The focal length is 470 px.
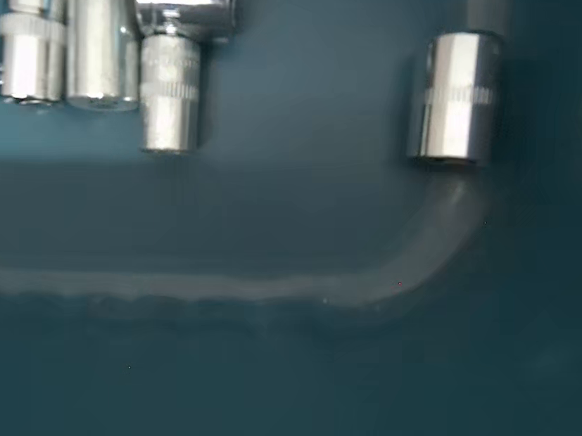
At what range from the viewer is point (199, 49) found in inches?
4.42

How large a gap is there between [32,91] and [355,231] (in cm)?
8.3

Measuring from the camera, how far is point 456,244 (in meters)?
0.118

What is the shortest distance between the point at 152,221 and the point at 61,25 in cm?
4.8

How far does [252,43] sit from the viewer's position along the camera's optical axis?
0.383 ft

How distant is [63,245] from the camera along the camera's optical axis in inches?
4.50

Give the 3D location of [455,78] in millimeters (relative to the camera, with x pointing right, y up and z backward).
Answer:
(34, 27, -105)

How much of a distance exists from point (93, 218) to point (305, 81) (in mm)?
62

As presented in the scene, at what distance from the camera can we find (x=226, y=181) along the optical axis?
0.117 m

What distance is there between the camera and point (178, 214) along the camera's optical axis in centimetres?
11.6

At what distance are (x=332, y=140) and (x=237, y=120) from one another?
24 mm

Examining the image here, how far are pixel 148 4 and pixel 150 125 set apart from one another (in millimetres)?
25

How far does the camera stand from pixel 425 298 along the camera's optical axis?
115 mm

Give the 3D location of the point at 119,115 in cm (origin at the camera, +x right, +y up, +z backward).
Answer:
(-4.4, 2.4, -11.5)

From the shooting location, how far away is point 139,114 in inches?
4.53

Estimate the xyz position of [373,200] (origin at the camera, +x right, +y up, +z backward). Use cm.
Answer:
(1.9, 0.4, -11.9)

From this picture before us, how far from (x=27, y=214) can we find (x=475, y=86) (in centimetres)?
10.9

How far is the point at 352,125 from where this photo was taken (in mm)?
118
